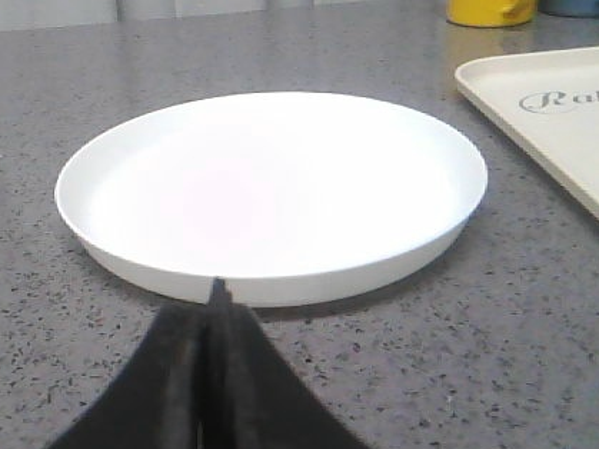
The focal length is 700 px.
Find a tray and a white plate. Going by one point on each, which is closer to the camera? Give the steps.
Tray: pixel (582, 109), depth ≈ 38.8 cm
White plate: pixel (302, 198), depth ≈ 32.3 cm
Depths: 32.3 < 38.8
Closer to the camera: white plate
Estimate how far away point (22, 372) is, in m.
0.231
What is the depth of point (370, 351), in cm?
22.7
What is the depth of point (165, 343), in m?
0.102
